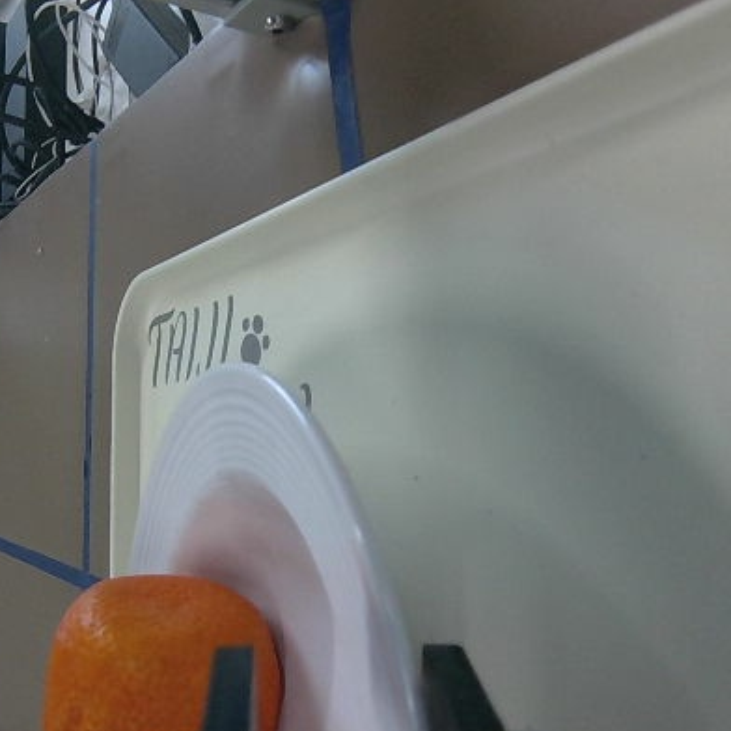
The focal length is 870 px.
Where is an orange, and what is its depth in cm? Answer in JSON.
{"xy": [148, 685], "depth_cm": 20.6}
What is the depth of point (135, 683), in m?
0.206
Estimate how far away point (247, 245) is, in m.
0.307
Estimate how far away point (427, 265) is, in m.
0.229
